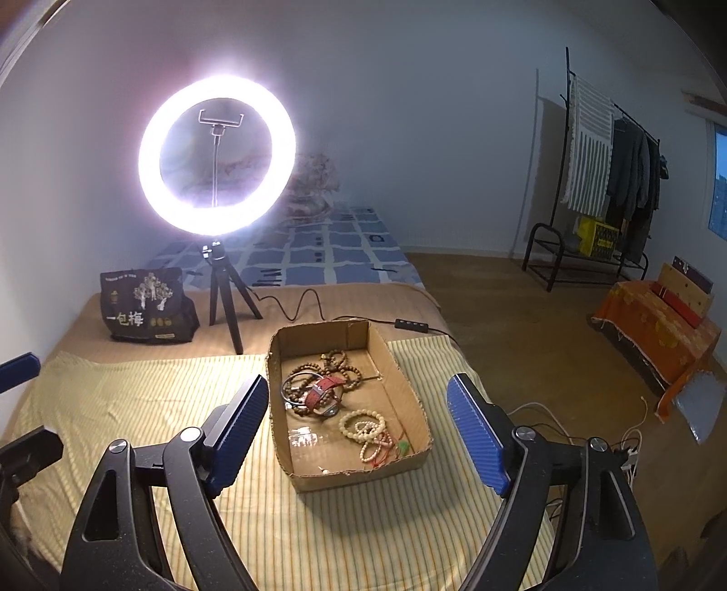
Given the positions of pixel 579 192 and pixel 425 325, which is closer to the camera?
pixel 425 325

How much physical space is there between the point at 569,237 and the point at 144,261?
241.3 centimetres

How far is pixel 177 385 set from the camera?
15.28 inches

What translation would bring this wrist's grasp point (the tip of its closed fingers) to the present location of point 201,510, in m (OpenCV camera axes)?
(-0.039, 0.014, -0.084)

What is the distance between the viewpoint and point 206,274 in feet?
2.52

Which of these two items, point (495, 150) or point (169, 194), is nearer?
point (169, 194)

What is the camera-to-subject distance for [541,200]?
1.73 meters

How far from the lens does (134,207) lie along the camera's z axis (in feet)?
2.49

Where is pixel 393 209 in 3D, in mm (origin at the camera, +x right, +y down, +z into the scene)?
(230, -599, 1725)

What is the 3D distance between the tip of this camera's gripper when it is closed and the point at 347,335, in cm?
35.7

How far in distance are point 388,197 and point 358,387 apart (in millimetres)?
1503

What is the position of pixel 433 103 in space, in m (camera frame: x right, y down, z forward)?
(0.469, -1.229, 1.368)

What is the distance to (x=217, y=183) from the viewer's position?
0.38 meters

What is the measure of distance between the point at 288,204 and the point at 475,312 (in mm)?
1000

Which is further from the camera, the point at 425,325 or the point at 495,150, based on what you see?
the point at 495,150

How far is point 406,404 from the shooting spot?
35.6 cm

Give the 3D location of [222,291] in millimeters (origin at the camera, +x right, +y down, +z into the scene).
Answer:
(-245, -20, 465)

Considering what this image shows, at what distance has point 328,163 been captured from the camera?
1.17m

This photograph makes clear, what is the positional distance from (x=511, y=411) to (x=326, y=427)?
2.248ft

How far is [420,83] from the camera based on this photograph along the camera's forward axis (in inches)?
50.83

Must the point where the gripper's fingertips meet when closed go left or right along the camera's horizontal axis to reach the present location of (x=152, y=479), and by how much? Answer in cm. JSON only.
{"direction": "left", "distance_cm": 6.5}

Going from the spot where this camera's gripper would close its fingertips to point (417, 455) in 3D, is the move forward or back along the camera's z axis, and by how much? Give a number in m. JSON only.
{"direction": "forward", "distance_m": 0.139}

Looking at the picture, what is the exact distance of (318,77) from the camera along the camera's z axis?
1233 millimetres

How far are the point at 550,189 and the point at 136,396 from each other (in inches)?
99.81

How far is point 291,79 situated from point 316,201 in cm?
88.0

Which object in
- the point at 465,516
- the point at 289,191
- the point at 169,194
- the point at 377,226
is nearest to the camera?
the point at 465,516

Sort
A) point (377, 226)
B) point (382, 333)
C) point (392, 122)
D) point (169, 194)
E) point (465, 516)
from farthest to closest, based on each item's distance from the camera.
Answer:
point (392, 122)
point (377, 226)
point (382, 333)
point (169, 194)
point (465, 516)
